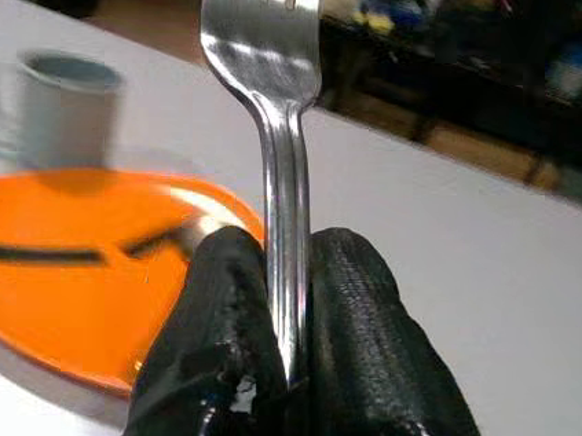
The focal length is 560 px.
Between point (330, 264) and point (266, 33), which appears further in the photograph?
point (266, 33)

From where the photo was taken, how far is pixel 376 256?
8.8 cm

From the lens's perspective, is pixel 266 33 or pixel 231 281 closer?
pixel 231 281

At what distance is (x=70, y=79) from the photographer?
42.1 centimetres

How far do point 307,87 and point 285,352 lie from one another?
0.064m

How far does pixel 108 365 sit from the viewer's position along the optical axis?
0.256 metres

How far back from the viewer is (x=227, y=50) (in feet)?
0.391

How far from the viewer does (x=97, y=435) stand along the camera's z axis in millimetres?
229

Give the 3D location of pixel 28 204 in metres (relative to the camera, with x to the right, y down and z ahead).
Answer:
(-0.169, -0.009, 0.342)

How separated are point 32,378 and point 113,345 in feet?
0.137

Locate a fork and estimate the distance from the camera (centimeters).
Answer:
(267, 11), 12.3 centimeters

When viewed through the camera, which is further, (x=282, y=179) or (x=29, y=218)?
(x=29, y=218)

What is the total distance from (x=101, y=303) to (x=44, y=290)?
0.101 ft

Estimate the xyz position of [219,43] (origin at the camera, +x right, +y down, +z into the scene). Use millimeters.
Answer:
(-16, -38, 119)

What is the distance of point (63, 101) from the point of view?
1.196 feet

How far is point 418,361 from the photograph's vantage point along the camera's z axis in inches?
2.54

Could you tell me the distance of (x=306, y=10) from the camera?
12.7 centimetres

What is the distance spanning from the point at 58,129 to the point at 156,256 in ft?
0.394
